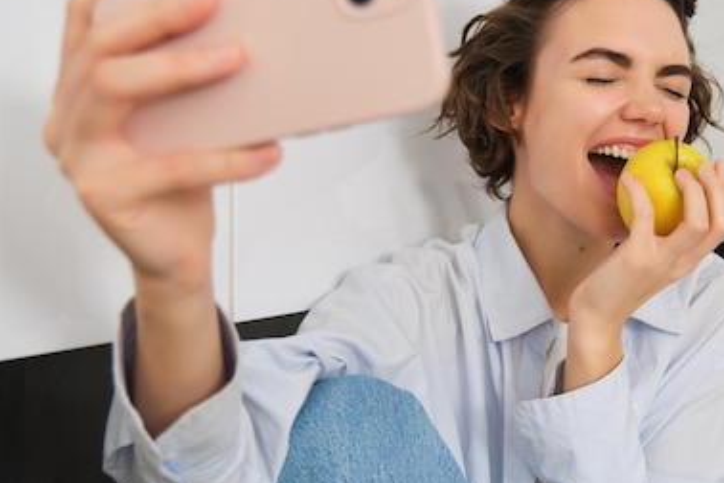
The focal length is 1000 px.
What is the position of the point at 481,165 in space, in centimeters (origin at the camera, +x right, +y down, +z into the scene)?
(15, -10, 129)

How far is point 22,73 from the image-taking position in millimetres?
680

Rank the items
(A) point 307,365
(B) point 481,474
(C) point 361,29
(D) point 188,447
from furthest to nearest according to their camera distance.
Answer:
1. (B) point 481,474
2. (A) point 307,365
3. (D) point 188,447
4. (C) point 361,29

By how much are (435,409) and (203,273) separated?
56 centimetres

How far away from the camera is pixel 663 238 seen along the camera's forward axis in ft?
3.06

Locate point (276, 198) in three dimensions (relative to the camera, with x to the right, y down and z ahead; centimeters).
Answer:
(-8, -4, 94)

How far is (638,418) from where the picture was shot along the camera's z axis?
1.09m

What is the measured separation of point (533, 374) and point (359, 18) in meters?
0.75

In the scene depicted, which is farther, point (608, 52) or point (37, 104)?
point (608, 52)

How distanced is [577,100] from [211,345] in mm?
610

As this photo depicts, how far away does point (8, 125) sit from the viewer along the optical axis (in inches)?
26.6

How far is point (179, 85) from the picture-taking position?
17.7 inches

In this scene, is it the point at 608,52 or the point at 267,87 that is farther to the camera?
the point at 608,52

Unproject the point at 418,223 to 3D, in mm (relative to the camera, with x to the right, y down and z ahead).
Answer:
(69, -22, 1214)

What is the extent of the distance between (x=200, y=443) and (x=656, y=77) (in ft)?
2.29

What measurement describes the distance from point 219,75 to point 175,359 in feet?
0.74

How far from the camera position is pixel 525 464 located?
40.8 inches

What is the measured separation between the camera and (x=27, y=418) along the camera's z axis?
90cm

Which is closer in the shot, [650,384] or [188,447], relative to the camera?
[188,447]

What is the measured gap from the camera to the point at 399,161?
1148 millimetres

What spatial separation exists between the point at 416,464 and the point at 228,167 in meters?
0.40

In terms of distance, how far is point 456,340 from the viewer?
112 centimetres

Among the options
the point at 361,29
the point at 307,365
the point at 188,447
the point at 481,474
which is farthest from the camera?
the point at 481,474
